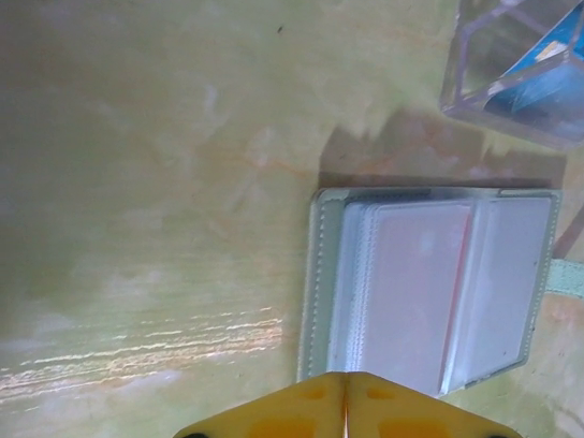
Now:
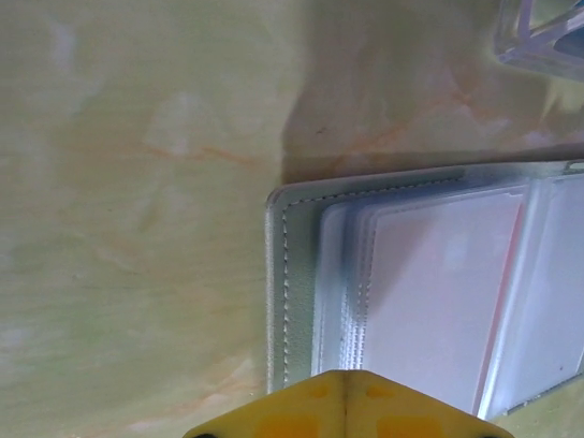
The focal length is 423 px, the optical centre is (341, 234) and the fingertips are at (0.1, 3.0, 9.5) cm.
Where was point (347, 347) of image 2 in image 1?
[355, 306]
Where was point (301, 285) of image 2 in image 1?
[329, 256]
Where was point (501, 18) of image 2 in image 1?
[445, 88]
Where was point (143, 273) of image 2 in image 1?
[232, 241]
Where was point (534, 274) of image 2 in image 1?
[479, 272]
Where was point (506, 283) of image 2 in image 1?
[459, 277]
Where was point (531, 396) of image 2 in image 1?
[483, 375]
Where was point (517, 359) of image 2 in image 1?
[471, 337]
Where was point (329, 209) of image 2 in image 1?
[348, 205]
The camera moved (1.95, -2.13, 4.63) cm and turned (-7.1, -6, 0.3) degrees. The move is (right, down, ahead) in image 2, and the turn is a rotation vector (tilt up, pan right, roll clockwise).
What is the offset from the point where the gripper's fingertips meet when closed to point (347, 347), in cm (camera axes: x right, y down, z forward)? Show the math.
In image 1: (355, 306)
Lens distortion: small
Without the rotation = (355, 306) rotated by (7.1, 6, -0.3) degrees = (399, 253)
Disparity in y = 253 - 347 = -94 px
Pixels from centre = 253 - 234 = 19 px
Depth = (focal length · move down - pixels from centre · move ahead) / disparity = (423 · (-2.13) - 19 · 4.63) / (-94) = (-900.99 - 87.97) / (-94) = -988.96 / (-94) = 10.5 cm
Right of the camera = (x - centre x) · depth / focal length = (347 - 341) · 10.5 / 423 = 0.1 cm
Down from the camera = (y - centre y) · depth / focal length = (347 - 234) · 10.5 / 423 = 2.8 cm
Offset = (right, down, depth) - fingertips = (0.1, 2.8, 10.5) - (0.1, 3.0, 9.5) = (0.0, -0.2, 1.0) cm
Would the fingertips close on that exact spot? maybe
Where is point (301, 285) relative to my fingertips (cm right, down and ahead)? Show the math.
In image 1: (329, 256)
Lens distortion: small
Without the rotation = (329, 256) rotated by (7.1, 6, -0.3) degrees = (373, 203)
Disparity in y = 203 - 285 = -82 px
Pixels from centre = 203 - 234 = -31 px
Depth = (focal length · move down - pixels from centre · move ahead) / disparity = (423 · (-2.13) - (-31) · 4.63) / (-82) = (-900.99 - (-143.53)) / (-82) = -757.46 / (-82) = 9.2 cm
Right of the camera = (x - centre x) · depth / focal length = (301 - 341) · 9.2 / 423 = -0.9 cm
Down from the camera = (y - centre y) · depth / focal length = (285 - 234) · 9.2 / 423 = 1.1 cm
Offset = (right, down, depth) - fingertips = (-0.9, 1.1, 9.2) - (0.1, 3.0, 9.5) = (-1.0, -1.9, -0.3) cm
Would the fingertips close on that exact spot? maybe
